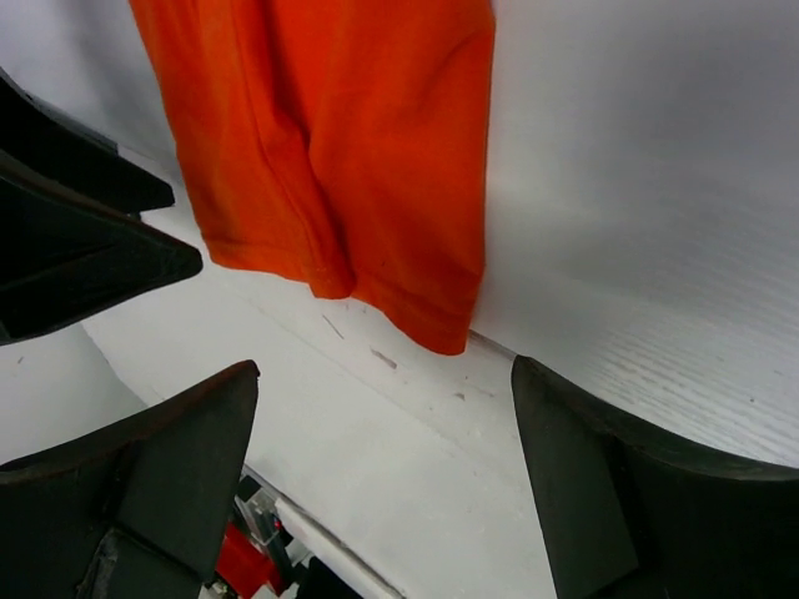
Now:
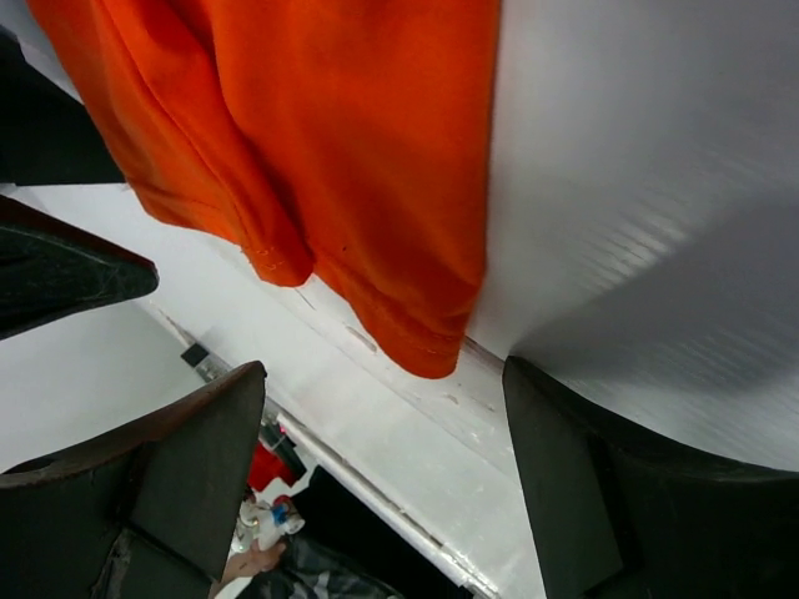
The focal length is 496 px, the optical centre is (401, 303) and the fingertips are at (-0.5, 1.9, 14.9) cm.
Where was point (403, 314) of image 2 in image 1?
[425, 305]
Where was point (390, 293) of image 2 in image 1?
[416, 292]
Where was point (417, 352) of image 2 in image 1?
[435, 333]
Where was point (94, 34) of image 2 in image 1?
[218, 126]
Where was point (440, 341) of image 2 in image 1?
[452, 320]
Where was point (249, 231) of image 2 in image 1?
[313, 251]
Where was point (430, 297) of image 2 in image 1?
[445, 288]
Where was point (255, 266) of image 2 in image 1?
[313, 282]
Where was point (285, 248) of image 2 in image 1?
[337, 269]
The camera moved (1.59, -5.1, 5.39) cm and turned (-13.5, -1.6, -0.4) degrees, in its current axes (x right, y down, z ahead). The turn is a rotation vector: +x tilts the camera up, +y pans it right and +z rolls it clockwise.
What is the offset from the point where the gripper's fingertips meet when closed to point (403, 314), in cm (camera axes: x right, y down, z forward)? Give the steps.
In image 1: (425, 305)
Lens distortion: small
Without the rotation = (425, 305) rotated by (13.5, 1.6, 0.4) degrees = (440, 186)
Shift in y = 186 − 314 = -128 px
Pixels from centre = 186 − 303 = -117 px
Depth = (focal length × move down − pixels from centre × move ahead) / shift = (496 × (-5.1) − (-117) × 5.39) / (-128) = (-2529.6 − (-630.63)) / (-128) = -1898.97 / (-128) = 14.8 cm
Right of the camera = (x − centre x) × depth / focal length = (403 − 401) × 14.8 / 496 = 0.1 cm
Down from the camera = (y − centre y) × depth / focal length = (314 − 303) × 14.8 / 496 = 0.3 cm
From the fingertips = (right, down, depth) − fingertips = (0.1, 0.3, 14.8) − (-0.5, 1.9, 14.9) = (0.6, -1.6, -0.1) cm
If I closed now, would that point be between the fingertips? maybe
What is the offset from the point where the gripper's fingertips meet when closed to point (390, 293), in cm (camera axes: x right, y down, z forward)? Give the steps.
In image 1: (416, 292)
Lens distortion: small
Without the rotation = (416, 292) rotated by (13.5, 1.6, 0.4) degrees = (431, 172)
Shift in y = 172 − 293 = -121 px
Pixels from centre = 172 − 303 = -131 px
Depth = (focal length × move down − pixels from centre × move ahead) / shift = (496 × (-5.1) − (-131) × 5.39) / (-121) = (-2529.6 − (-706.09)) / (-121) = -1823.51 / (-121) = 15.1 cm
Right of the camera = (x − centre x) × depth / focal length = (390 − 401) × 15.1 / 496 = -0.3 cm
Down from the camera = (y − centre y) × depth / focal length = (293 − 303) × 15.1 / 496 = -0.3 cm
From the fingertips = (right, down, depth) − fingertips = (-0.3, -0.3, 15.1) − (-0.5, 1.9, 14.9) = (0.2, -2.2, 0.2) cm
If I closed now, would that point be between the fingertips? no
